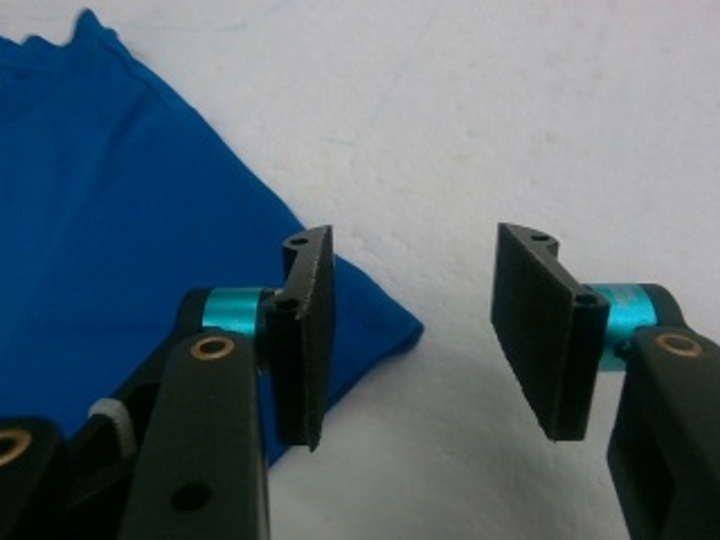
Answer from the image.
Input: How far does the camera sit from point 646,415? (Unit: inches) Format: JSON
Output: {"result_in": 2.4}
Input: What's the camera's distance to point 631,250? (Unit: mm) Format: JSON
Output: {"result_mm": 119}
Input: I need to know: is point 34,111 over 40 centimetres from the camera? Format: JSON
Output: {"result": false}
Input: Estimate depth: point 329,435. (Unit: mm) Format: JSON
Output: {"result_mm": 114}
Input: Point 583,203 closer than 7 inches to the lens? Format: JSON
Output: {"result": true}
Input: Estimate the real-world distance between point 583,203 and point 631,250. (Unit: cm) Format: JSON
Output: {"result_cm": 1.8}
